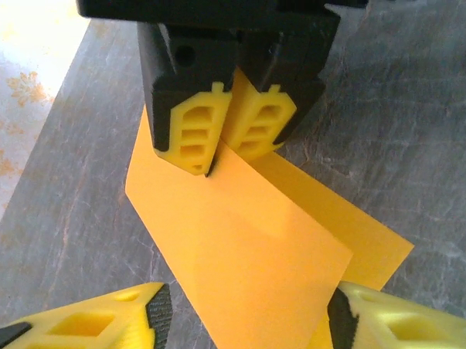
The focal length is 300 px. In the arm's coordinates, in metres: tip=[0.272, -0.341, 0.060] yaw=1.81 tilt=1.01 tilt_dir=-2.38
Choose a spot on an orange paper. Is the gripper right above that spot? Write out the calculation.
Orange paper: at (259, 268)
Where the gripper would land: (279, 298)
Error right in the image ~ -0.009 m
Error up in the image ~ 0.011 m
Image right, in the arm's axes = (cos(yaw), sin(yaw)) = (cos(1.81), sin(1.81)) = (-0.237, 0.972)
Image up, in the arm's axes = (-sin(yaw), cos(yaw)) = (-0.972, -0.237)
Move = error right * image right + error up * image up = -0.009 * (-0.237, 0.972) + 0.011 * (-0.972, -0.237) = (-0.009, -0.011) m
Goal = tip + move = (0.272, -0.341) + (-0.009, -0.011) = (0.263, -0.352) m
Length of the move = sqrt((-0.009)**2 + (-0.011)**2) = 0.014 m
Lined up (within 0.02 m)? 0.014 < 0.02, so yes
